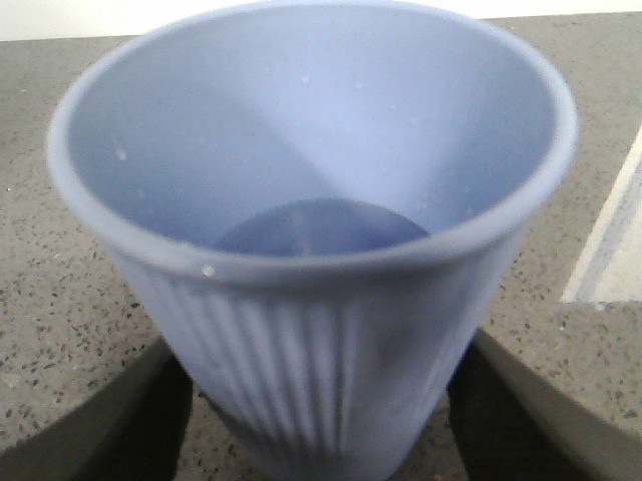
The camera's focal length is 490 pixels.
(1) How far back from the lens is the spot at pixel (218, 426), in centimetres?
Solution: Seen from the camera, the spot at pixel (218, 426) lies at a depth of 8.2 cm.
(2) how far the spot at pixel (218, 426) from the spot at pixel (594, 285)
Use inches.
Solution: The straight-line distance between the spot at pixel (218, 426) and the spot at pixel (594, 285) is 6.2 in.
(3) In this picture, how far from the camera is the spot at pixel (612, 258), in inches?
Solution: In camera coordinates, the spot at pixel (612, 258) has a depth of 7.7 in.
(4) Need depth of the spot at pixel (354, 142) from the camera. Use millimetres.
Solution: The camera is separated from the spot at pixel (354, 142) by 126 mm.
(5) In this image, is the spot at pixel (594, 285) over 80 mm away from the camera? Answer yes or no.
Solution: Yes
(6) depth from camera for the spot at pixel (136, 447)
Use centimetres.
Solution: Measured from the camera, the spot at pixel (136, 447) is 6.9 cm away.
